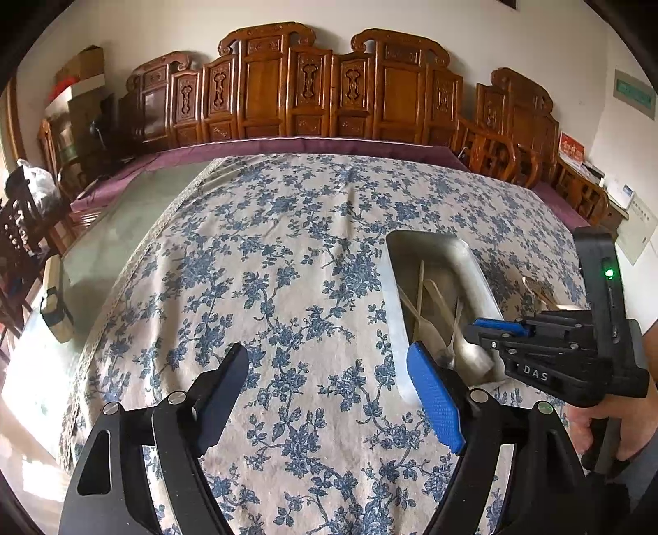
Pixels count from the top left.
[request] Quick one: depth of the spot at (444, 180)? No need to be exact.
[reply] 57 centimetres.
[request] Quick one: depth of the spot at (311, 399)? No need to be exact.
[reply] 22 centimetres.
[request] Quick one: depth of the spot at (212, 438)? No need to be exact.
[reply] 7 centimetres.
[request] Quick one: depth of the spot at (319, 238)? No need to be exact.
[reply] 38 centimetres.
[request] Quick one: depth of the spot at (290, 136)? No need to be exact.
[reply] 114 centimetres.
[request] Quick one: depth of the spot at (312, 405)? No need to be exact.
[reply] 22 centimetres.
